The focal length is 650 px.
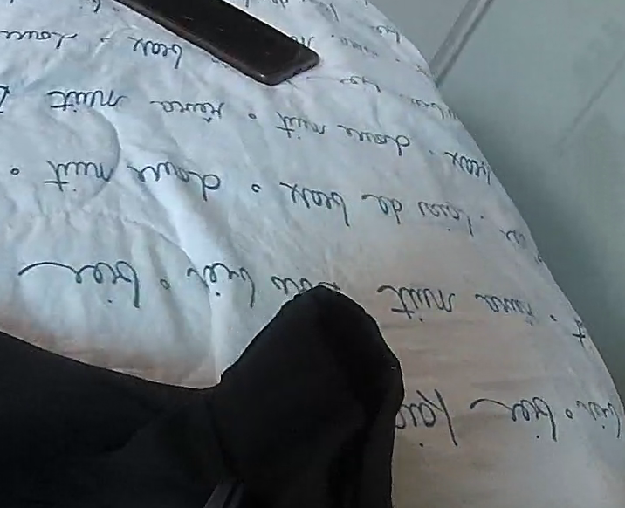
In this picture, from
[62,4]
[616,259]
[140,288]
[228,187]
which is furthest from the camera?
[616,259]

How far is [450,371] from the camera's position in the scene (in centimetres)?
29.6

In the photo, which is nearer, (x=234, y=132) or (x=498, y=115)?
(x=234, y=132)

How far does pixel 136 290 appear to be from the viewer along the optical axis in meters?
0.261

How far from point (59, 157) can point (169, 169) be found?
5.5 cm

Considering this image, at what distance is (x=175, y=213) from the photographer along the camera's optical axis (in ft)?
0.983

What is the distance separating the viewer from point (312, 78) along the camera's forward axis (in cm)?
44.4

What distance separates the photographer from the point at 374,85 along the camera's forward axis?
0.465 m

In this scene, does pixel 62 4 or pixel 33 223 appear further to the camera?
pixel 62 4

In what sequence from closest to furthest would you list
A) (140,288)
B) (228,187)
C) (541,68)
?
1. (140,288)
2. (228,187)
3. (541,68)

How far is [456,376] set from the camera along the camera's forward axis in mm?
295

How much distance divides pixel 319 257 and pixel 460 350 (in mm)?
82

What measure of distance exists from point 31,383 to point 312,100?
287 millimetres

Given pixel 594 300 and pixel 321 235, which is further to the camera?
pixel 594 300

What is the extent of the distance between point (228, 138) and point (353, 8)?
0.293 metres

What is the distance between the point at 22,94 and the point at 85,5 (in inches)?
5.06

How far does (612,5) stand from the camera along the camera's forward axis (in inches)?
26.90

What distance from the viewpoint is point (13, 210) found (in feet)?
0.872

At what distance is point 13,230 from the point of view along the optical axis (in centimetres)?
25.8

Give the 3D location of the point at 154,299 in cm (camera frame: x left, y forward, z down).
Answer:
(6.5, 26.1, 1.8)

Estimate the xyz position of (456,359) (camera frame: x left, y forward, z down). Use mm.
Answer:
(-69, 302, 49)

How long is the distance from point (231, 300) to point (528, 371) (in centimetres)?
15.6

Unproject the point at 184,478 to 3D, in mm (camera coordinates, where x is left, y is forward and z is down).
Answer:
(40, 190, 69)
